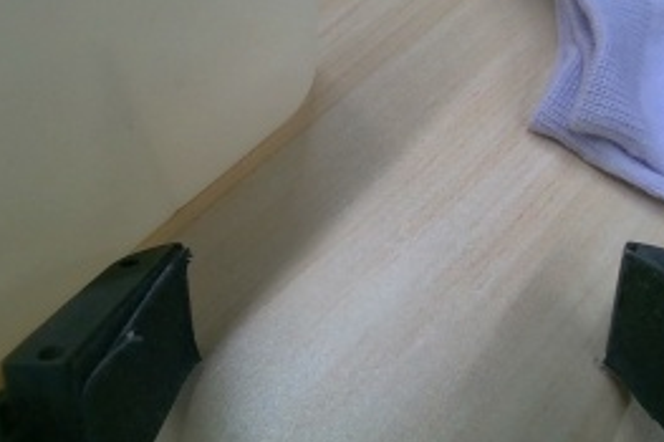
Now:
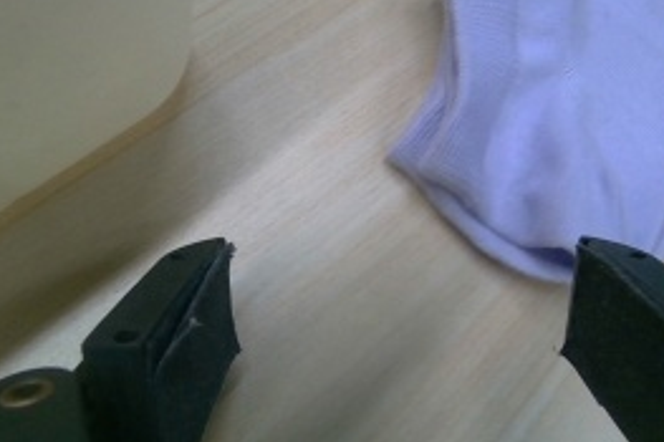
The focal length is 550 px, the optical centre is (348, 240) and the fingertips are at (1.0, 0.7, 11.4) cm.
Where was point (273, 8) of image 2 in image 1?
[384, 20]
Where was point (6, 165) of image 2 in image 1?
[168, 158]
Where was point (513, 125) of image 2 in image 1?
[661, 69]
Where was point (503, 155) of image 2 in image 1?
[658, 99]
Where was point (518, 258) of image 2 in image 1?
out of view
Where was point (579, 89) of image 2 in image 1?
out of view
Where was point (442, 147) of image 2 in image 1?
[593, 91]
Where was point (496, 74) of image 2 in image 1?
[630, 17]
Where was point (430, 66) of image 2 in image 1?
[551, 41]
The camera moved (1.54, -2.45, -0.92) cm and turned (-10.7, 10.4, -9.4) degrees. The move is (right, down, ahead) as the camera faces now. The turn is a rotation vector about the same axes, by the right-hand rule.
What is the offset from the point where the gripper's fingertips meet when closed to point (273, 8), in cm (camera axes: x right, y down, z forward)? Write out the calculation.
Same point in image 1: (384, 20)
Lens distortion: small
With the camera's turn undone = (384, 20) rotated by (10.7, -10.4, 9.4) degrees = (331, -108)
Parallax in y = -108 − 8 = -116 px
Pixels from centre = -108 − 240 = -348 px
Depth = (focal length × move down − pixels from centre × move ahead) / parallax = (550 × (-2.45) − (-348) × (-0.92)) / (-116) = (-1347.5 − 320.16) / (-116) = -1667.66 / (-116) = 14.4 cm
Right of the camera = (x − centre x) × depth / focal length = (273 − 348) × 14.4 / 550 = -2.0 cm
Down from the camera = (y − centre y) × depth / focal length = (8 − 240) × 14.4 / 550 = -6.1 cm
Offset = (right, down, depth) − fingertips = (-2.0, -6.1, 14.4) − (1.0, 0.7, 11.4) = (-3.0, -6.8, 3.0) cm
Between the fingers? no
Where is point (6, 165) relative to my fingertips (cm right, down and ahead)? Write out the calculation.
Same point in image 1: (168, 158)
Lens distortion: small
With the camera's turn undone = (168, 158) rotated by (10.7, -10.4, 9.4) degrees = (63, -5)
Parallax in y = -5 − 165 = -170 px
Pixels from centre = -5 − 240 = -245 px
Depth = (focal length × move down − pixels from centre × move ahead) / parallax = (550 × (-2.45) − (-245) × (-0.92)) / (-170) = (-1347.5 − 225.4) / (-170) = -1572.9 / (-170) = 9.3 cm
Right of the camera = (x − centre x) × depth / focal length = (6 − 348) × 9.3 / 550 = -5.8 cm
Down from the camera = (y − centre y) × depth / focal length = (165 − 240) × 9.3 / 550 = -1.3 cm
Offset = (right, down, depth) − fingertips = (-5.8, -1.3, 9.3) − (1.0, 0.7, 11.4) = (-6.8, -2.0, -2.1) cm
Between the fingers? no
